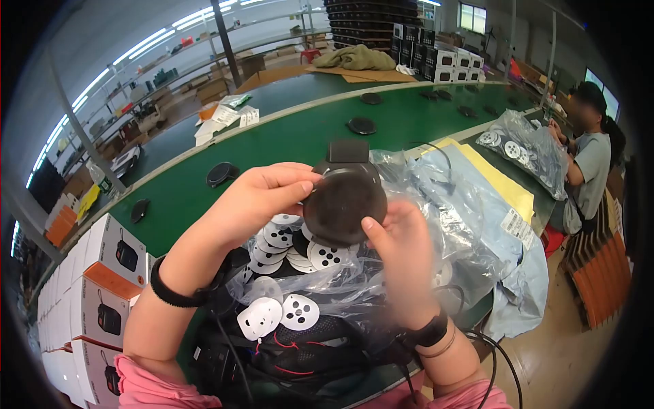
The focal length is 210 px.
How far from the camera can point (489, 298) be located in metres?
0.272

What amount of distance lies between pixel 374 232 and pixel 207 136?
2.511 feet

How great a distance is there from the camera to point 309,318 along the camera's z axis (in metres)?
0.258

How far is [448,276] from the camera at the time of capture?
0.302 m

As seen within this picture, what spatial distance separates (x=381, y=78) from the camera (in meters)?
0.884

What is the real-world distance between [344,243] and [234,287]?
19.3 centimetres

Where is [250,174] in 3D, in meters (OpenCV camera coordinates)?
(-0.062, -0.031, 0.181)

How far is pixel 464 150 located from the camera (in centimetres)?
48.6

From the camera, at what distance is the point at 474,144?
1.763 ft

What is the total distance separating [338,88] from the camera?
33.28 inches

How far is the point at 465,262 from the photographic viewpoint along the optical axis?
26.1 cm

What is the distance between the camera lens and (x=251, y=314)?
27.7 cm

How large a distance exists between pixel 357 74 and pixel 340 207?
1007 mm

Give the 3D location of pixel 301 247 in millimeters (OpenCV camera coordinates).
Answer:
(-29, 65, 342)

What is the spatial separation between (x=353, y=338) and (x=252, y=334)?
148mm

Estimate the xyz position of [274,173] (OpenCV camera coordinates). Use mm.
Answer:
(-42, -32, 190)

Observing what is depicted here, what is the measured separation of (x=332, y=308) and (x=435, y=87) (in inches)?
46.91

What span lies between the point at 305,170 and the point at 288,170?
19 millimetres
